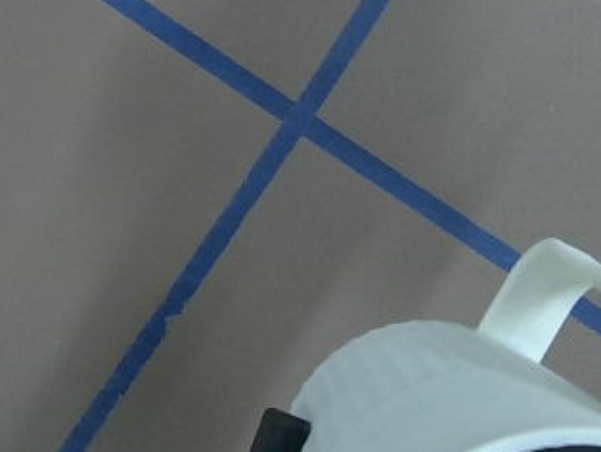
closer: pixel (146, 391) or pixel (559, 397): Pixel (559, 397).
lens-to-pixel (133, 372) distance: 38.6 cm.
pixel (332, 119) depth estimate: 37.3 cm.
depth at pixel (180, 284): 38.1 cm.
